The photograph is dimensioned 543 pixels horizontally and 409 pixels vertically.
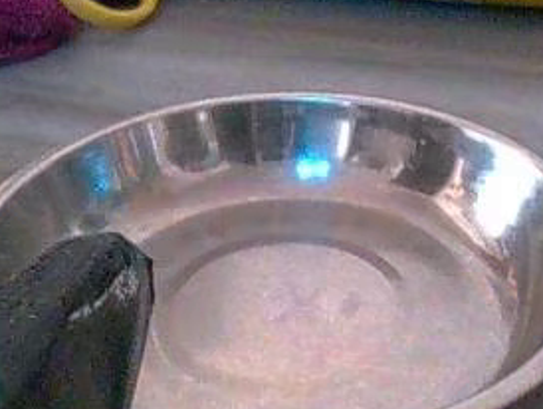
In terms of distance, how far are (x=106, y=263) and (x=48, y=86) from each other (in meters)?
0.295

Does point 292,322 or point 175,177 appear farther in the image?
point 175,177

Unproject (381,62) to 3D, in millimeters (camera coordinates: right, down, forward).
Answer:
(52, -66, 375)

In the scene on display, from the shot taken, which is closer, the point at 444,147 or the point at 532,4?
the point at 444,147

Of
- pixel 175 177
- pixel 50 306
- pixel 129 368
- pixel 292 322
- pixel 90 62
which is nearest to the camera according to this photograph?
pixel 50 306

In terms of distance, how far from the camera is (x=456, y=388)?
0.599ft

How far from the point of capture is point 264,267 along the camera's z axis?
0.229 meters

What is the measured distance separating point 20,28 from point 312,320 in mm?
246

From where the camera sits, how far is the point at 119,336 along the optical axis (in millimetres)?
90

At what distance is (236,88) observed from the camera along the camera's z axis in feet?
1.166

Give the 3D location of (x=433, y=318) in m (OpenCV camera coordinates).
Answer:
(0.042, 0.029, 0.204)

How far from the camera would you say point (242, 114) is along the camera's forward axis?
0.260m

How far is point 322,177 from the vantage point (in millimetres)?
251

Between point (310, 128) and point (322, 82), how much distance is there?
102 millimetres

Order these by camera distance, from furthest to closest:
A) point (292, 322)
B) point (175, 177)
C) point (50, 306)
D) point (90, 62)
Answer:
1. point (90, 62)
2. point (175, 177)
3. point (292, 322)
4. point (50, 306)

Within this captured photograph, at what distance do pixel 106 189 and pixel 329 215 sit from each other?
0.216 feet

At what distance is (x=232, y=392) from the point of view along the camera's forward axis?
187 millimetres

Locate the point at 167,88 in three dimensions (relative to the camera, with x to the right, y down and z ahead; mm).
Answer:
(-45, -51, 359)

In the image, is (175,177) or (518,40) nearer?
(175,177)

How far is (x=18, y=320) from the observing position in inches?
2.90

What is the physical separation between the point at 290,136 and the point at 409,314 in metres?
0.078

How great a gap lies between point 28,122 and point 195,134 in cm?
11.1

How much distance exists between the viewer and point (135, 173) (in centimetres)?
24.5
